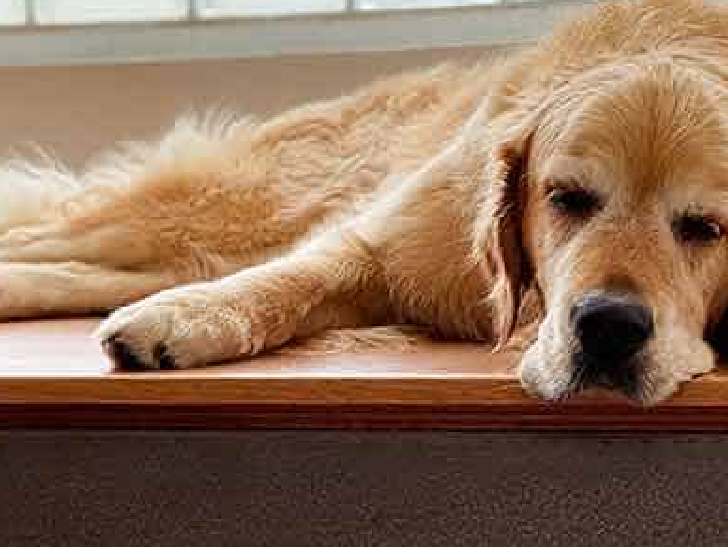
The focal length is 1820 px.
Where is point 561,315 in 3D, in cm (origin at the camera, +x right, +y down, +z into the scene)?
(16, 3, 153)

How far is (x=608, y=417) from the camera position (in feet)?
4.89

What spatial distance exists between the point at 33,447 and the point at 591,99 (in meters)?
0.60

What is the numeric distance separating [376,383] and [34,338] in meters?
0.60

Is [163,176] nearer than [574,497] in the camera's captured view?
No

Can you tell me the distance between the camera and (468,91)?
225 cm

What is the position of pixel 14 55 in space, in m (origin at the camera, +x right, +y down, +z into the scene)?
(-0.57, -0.35, 2.90)

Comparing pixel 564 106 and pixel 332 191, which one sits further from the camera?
pixel 332 191

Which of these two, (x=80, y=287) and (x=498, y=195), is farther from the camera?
(x=80, y=287)

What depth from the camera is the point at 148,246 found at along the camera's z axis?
2.43 m

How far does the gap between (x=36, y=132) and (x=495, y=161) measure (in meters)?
1.28

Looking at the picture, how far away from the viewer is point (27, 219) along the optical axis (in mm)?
2548

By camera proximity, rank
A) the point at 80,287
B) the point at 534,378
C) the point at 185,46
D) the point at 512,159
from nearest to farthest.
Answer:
the point at 534,378, the point at 512,159, the point at 80,287, the point at 185,46

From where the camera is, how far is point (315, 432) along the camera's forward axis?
5.10 ft

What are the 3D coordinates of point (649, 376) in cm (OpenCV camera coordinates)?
(23, 8, 148)

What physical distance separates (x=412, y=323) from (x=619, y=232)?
408 millimetres

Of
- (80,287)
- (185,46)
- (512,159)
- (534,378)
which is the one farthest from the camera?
(185,46)

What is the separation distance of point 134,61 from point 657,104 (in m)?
1.37

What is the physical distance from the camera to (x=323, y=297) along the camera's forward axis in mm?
1913

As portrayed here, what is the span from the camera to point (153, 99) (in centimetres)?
287

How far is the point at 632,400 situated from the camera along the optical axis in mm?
1485

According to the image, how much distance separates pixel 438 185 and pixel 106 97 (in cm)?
100

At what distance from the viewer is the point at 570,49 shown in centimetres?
192
